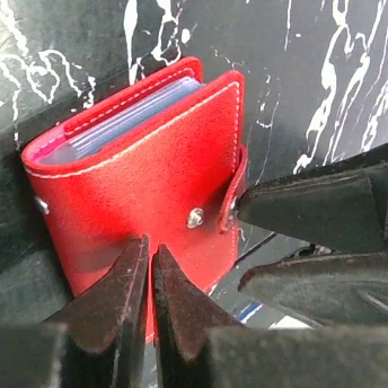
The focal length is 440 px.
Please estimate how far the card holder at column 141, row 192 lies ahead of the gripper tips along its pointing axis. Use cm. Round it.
1

